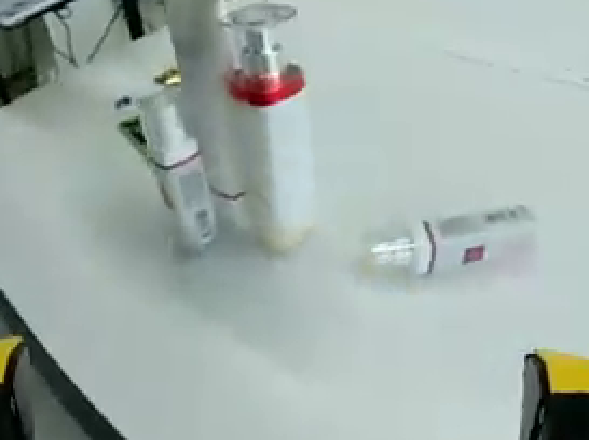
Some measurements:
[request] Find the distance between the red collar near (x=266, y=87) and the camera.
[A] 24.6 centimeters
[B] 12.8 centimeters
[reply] A
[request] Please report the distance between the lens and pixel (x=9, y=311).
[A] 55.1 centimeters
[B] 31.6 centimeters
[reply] B
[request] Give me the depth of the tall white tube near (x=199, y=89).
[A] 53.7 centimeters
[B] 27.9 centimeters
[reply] B
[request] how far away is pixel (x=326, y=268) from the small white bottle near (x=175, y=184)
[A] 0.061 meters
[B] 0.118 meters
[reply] B
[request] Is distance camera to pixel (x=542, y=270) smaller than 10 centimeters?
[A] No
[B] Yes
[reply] A
